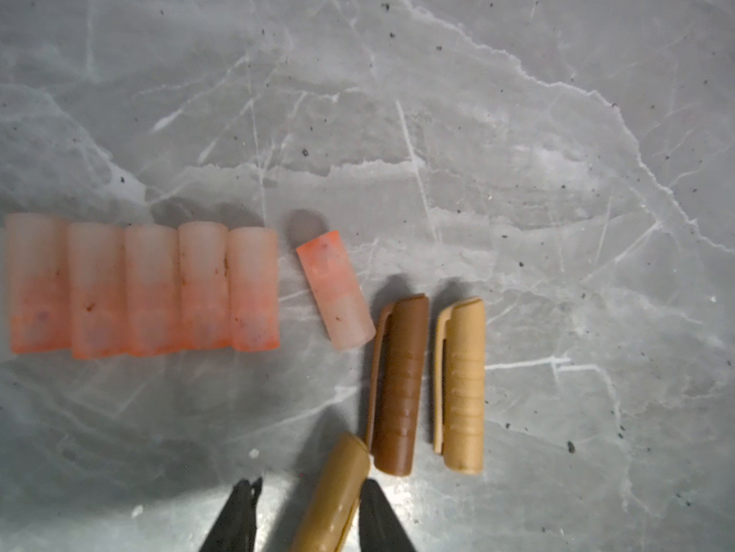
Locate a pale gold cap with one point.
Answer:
(464, 387)

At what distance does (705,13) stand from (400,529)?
0.812 ft

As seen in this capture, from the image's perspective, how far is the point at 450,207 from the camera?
0.489ft

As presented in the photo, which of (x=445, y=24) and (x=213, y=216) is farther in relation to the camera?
(x=445, y=24)

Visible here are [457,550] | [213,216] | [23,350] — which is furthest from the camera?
[457,550]

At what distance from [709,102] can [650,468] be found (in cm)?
15.6

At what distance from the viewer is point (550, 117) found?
0.549ft

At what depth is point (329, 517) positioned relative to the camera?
0.387ft

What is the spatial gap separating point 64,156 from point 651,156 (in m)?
0.232

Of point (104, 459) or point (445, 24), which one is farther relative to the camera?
point (445, 24)

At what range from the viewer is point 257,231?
0.365ft

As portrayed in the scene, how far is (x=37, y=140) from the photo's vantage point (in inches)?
3.91

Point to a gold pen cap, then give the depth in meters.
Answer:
(324,522), 0.117 meters

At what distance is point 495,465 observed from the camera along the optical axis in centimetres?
15.1

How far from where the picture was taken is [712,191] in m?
0.197

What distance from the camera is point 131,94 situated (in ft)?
0.360

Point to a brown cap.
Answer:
(399, 383)

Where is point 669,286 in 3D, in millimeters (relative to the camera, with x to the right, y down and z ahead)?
(131, 5, 186)

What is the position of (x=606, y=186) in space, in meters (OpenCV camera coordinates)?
(0.099, -0.035, 0.176)

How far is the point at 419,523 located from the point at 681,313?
146 mm
